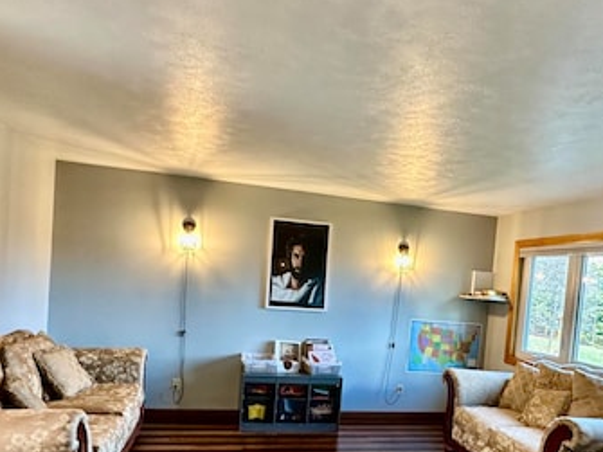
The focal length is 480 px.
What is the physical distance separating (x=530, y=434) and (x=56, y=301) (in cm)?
425

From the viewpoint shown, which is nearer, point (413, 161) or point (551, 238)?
point (413, 161)

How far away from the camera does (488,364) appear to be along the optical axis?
5131mm

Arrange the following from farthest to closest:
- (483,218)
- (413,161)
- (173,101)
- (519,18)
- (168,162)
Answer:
(483,218) → (168,162) → (413,161) → (173,101) → (519,18)

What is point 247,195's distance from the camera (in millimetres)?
4933

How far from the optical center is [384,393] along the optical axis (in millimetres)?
4988

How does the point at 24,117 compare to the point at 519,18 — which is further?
the point at 24,117

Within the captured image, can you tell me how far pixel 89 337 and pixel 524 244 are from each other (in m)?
4.45

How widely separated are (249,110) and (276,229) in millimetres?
2252

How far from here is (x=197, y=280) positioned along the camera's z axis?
15.7ft

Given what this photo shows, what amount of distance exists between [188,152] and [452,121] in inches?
82.6

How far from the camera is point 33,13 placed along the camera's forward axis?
6.51ft

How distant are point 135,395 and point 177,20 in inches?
116

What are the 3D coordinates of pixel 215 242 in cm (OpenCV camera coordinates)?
(-83, 20, 484)

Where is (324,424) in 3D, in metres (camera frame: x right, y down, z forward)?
(0.23, 1.96, 4.42)

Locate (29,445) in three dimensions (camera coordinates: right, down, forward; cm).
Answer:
(-123, 101, 213)

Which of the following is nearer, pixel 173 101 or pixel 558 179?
pixel 173 101

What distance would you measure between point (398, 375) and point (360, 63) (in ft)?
12.6

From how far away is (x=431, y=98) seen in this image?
92.1 inches

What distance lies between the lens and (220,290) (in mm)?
4808

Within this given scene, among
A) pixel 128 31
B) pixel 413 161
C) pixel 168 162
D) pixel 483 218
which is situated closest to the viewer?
pixel 128 31

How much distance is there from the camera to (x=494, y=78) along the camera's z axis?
2.06 m

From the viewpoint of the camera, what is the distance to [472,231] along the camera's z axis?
5367 millimetres
